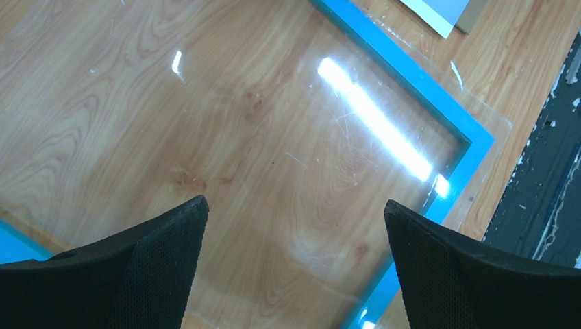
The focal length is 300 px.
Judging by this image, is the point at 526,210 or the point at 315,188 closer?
the point at 315,188

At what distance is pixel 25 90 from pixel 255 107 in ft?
0.584

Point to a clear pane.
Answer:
(273, 138)

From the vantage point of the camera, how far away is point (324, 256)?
0.894ft

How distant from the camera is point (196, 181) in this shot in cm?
25.2

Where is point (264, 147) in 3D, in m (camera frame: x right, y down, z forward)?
(-0.028, -0.018, 0.265)

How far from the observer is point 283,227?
0.266 metres

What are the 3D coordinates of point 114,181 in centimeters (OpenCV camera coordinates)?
(-14.8, 1.1, 23.8)

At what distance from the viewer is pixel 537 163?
1.070 feet

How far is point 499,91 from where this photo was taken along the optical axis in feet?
1.050

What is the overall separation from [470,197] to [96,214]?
349 millimetres

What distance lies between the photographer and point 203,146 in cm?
25.4

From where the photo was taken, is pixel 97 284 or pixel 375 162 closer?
pixel 97 284

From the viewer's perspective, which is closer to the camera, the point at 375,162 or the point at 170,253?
the point at 170,253

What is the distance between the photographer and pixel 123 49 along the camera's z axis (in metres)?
0.244

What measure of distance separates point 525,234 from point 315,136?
0.255m

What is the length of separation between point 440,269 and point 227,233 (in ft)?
0.644

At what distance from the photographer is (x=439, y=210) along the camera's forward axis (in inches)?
10.90
